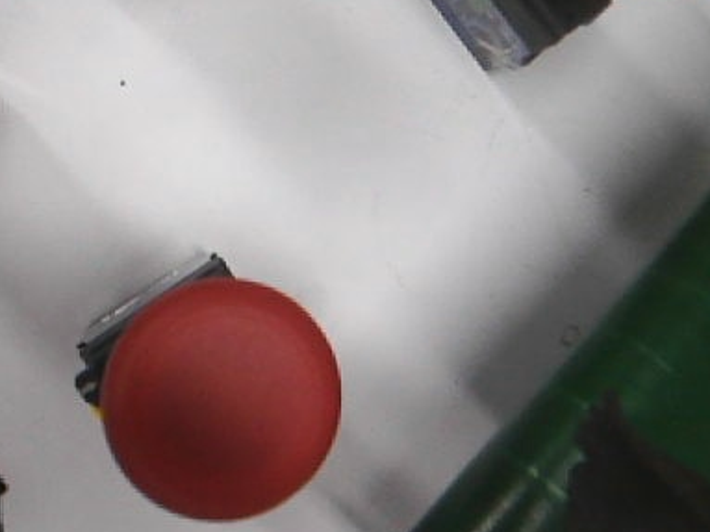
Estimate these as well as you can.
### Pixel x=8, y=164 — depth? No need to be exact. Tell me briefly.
The z-distance from the camera to pixel x=8, y=164 is 0.20 meters.

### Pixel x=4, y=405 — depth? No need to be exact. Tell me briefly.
The z-distance from the camera to pixel x=4, y=405 is 0.20 meters.

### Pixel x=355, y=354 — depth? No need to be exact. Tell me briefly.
The z-distance from the camera to pixel x=355, y=354 is 0.23 meters.

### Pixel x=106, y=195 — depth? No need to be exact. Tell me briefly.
The z-distance from the camera to pixel x=106, y=195 is 0.21 meters.

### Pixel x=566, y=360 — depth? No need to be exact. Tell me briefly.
The z-distance from the camera to pixel x=566, y=360 is 0.18 meters.

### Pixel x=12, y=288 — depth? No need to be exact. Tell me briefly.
The z-distance from the camera to pixel x=12, y=288 is 0.20 meters.

